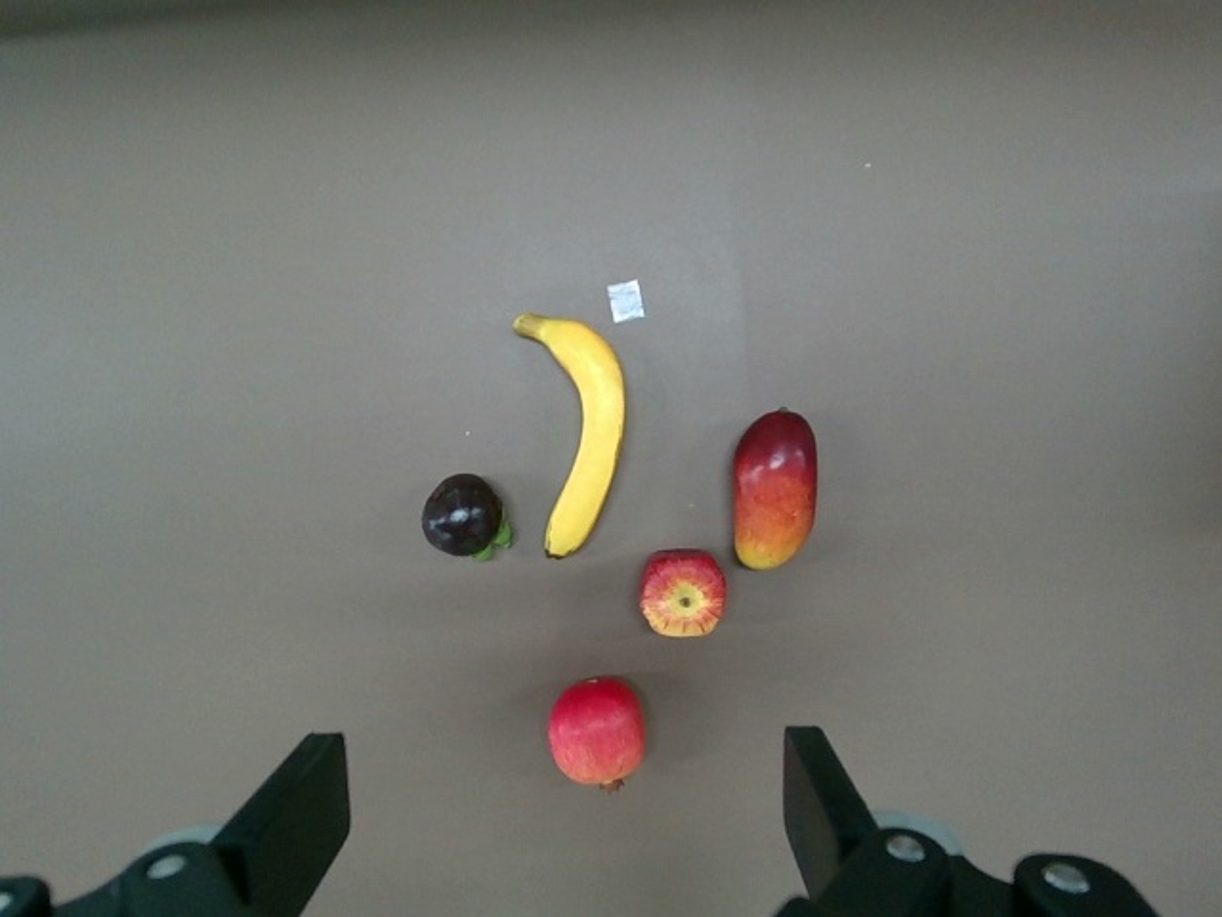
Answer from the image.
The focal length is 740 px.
The apple has a width of six centimetres.
The apple has a depth from the camera of fifty-four centimetres.
A string stretched from the apple seen at (684, 591) to the small white tag seen at (625, 300) would measure twenty-three centimetres.
